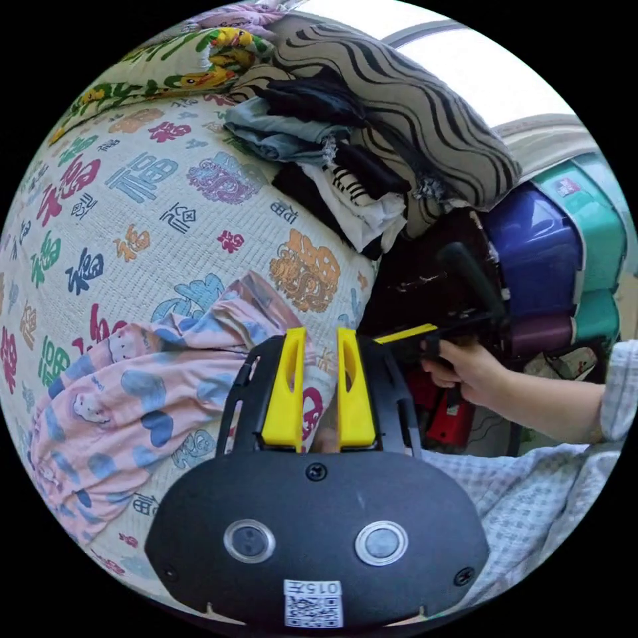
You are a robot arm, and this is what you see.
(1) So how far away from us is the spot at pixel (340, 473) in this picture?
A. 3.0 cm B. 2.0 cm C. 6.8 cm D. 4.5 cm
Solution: D
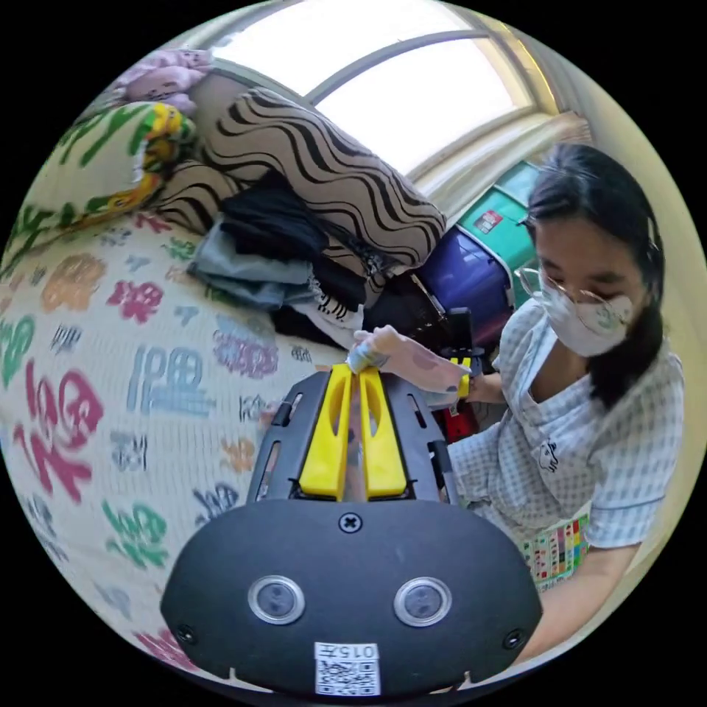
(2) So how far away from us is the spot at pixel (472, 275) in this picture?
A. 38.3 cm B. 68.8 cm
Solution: B
